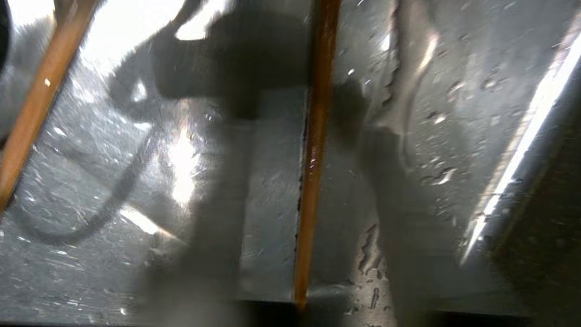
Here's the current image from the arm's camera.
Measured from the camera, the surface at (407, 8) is 4.7 inches away.
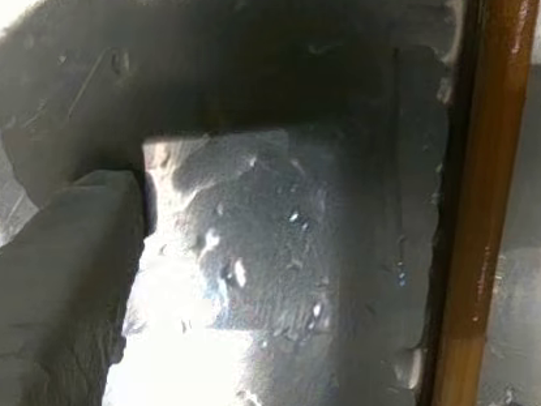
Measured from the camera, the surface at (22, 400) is 3.4 inches away.
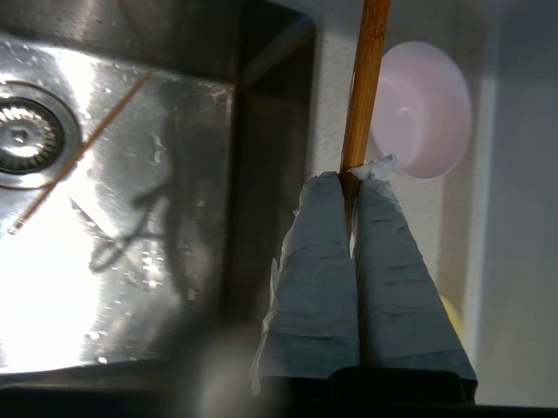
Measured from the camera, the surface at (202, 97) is 18.9 inches away.
